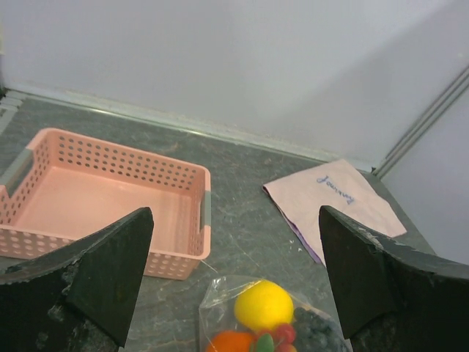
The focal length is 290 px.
Would you mind estimating how wide the lemon @ column 264, row 304 is? No need to be exact. Don't use digits.
=> eight centimetres
